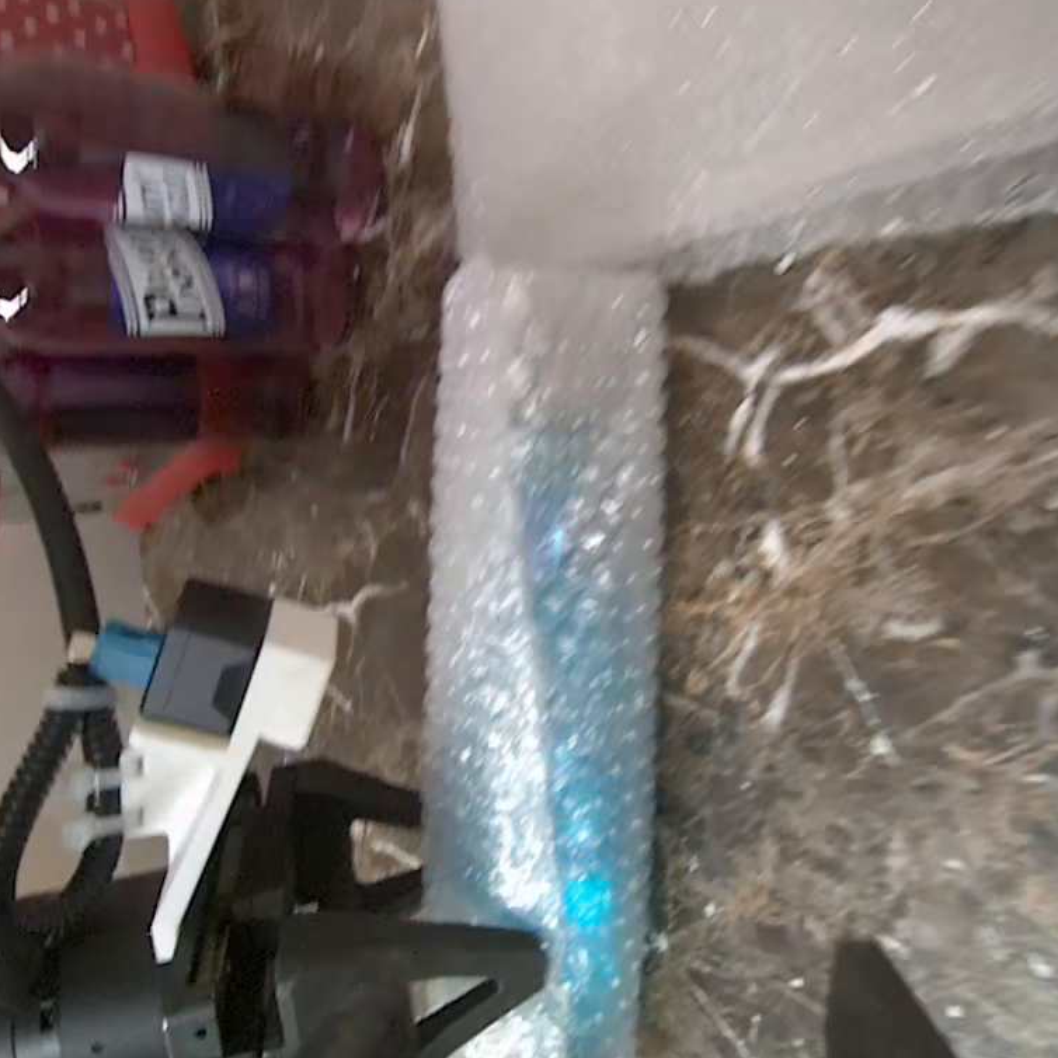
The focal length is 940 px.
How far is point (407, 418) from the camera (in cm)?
42.0
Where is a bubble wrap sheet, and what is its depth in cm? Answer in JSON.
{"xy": [543, 556], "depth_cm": 27.8}
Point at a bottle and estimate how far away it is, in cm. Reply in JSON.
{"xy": [112, 146], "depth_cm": 35.0}
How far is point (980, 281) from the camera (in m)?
0.229
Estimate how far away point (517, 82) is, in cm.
33.0
